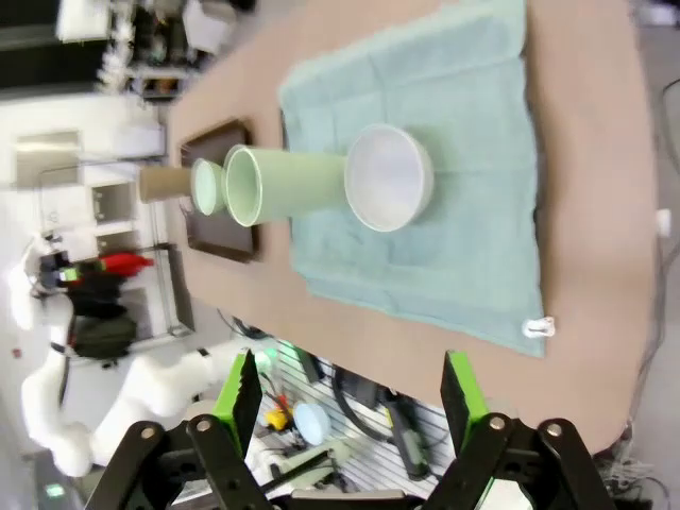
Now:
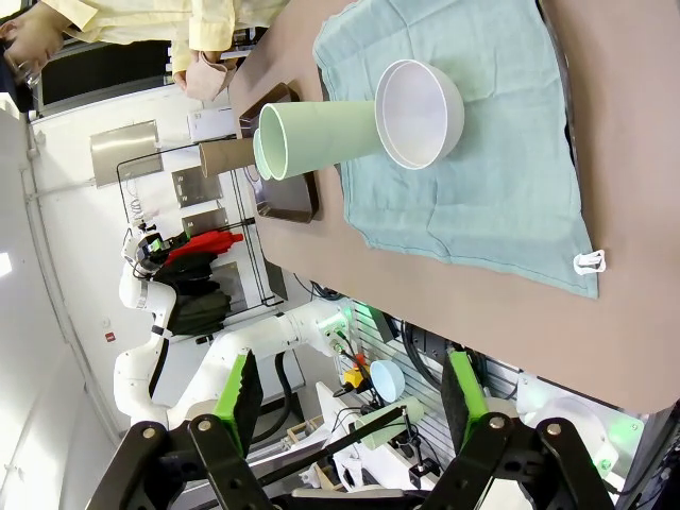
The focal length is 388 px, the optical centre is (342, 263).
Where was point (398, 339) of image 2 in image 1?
[326, 383]
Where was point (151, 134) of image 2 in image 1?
[75, 144]
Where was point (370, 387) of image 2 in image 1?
[293, 429]
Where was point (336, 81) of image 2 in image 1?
[299, 128]
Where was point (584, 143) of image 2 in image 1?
[546, 223]
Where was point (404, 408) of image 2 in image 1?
[331, 451]
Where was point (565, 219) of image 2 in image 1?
[521, 290]
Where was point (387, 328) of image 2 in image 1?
[313, 372]
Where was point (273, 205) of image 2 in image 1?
[207, 239]
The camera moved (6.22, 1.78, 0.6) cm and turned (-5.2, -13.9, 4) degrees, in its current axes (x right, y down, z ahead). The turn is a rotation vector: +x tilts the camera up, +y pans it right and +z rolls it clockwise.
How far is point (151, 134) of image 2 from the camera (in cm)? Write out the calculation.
Match in image 1: (75, 144)
Lens distortion: too large to triangulate
Estimated depth ≈ 366.7 cm
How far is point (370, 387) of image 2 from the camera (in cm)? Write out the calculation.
Match in image 1: (293, 429)
Lens distortion: too large to triangulate
Estimated depth ≈ 105.2 cm
